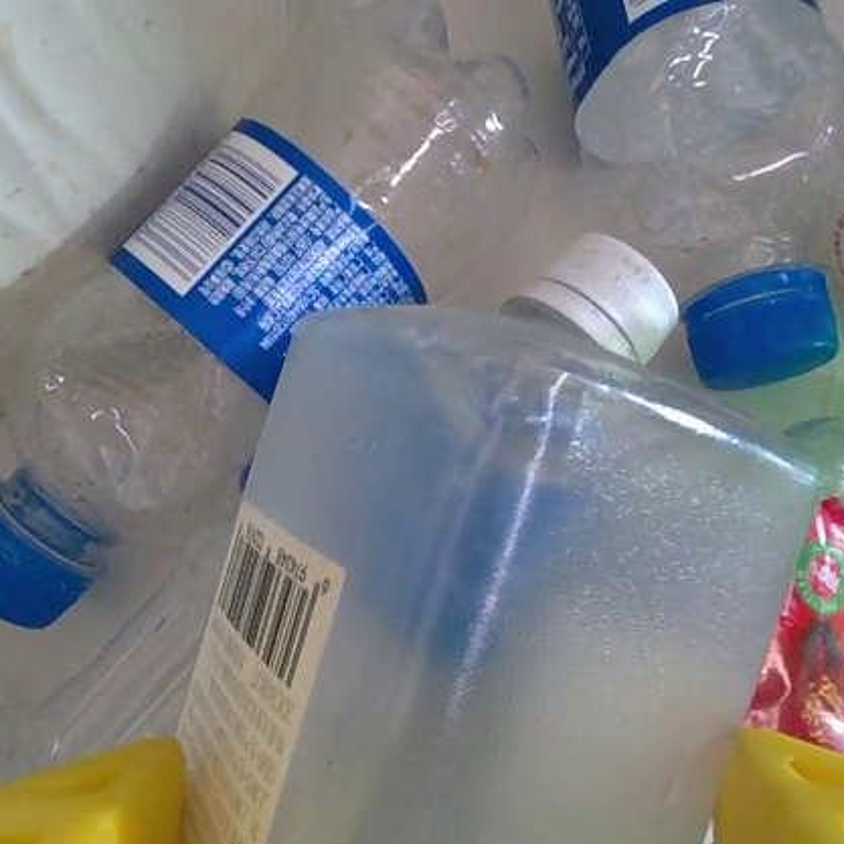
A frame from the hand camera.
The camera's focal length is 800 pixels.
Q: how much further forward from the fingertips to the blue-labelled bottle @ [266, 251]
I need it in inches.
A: 3.4 inches in the pointing direction.
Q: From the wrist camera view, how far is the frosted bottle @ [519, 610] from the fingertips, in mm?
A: It measures 32 millimeters.
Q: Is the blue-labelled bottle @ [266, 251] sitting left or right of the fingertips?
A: The blue-labelled bottle @ [266, 251]? left.
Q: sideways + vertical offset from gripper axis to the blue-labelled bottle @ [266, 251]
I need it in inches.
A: Go 1.4 inches to the left and 1.8 inches up.
